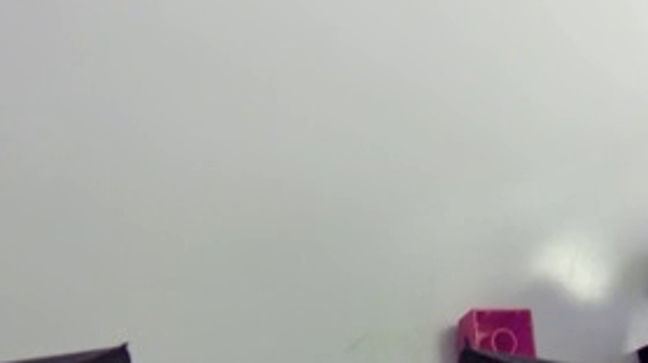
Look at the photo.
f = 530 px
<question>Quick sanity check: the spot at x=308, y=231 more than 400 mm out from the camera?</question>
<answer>No</answer>
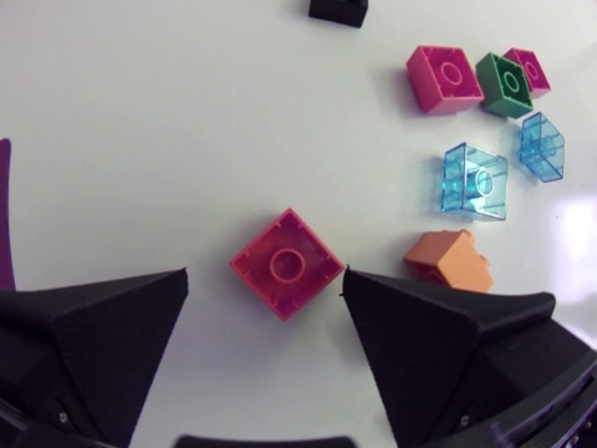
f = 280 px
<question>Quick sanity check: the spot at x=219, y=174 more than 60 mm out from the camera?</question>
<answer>Yes</answer>
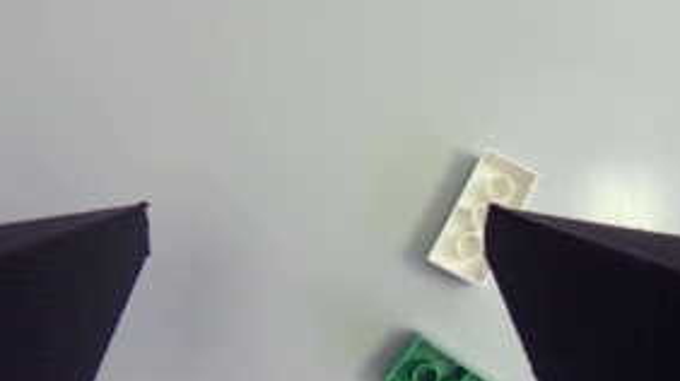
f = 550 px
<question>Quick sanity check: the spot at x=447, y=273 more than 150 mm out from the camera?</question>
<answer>Yes</answer>
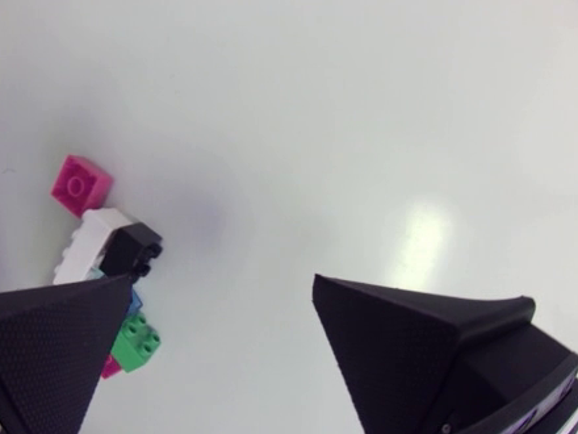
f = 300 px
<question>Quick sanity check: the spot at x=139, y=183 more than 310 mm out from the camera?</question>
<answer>No</answer>
